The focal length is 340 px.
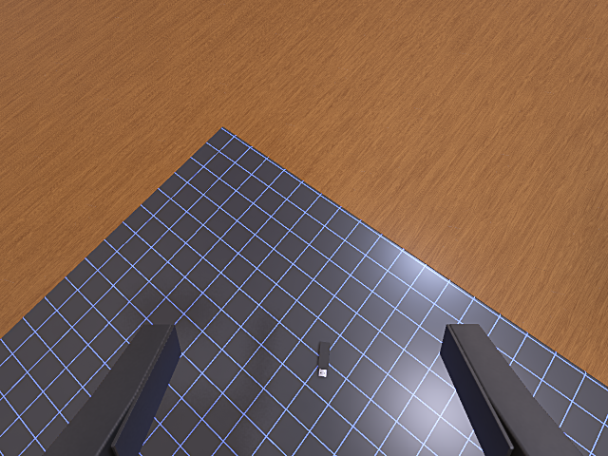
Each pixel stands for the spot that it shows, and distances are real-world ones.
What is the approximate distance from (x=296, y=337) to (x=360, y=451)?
12.4cm

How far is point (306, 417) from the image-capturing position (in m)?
0.347

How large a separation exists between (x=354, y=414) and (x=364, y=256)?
6.66 inches

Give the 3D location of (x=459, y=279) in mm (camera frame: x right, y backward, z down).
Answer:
(539, -1182, 180)

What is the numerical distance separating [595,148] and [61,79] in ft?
7.841

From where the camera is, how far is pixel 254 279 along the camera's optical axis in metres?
0.405

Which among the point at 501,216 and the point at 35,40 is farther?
the point at 35,40

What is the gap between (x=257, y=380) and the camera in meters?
0.363

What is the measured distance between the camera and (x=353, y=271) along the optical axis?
40.1 cm

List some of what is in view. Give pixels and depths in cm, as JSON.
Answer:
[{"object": "plug", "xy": [324, 358], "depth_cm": 36.2}]

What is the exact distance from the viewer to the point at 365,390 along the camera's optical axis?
0.353 metres

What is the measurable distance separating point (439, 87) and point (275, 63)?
0.762m

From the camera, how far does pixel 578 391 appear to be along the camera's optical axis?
1.121 feet

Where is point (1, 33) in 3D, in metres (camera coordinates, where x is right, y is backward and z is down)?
(-1.611, -1.811, -1.034)

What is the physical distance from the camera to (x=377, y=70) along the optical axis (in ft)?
5.121

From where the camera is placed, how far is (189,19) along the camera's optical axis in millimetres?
1767

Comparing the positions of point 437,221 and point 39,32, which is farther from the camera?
point 39,32

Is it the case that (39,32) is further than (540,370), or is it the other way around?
(39,32)
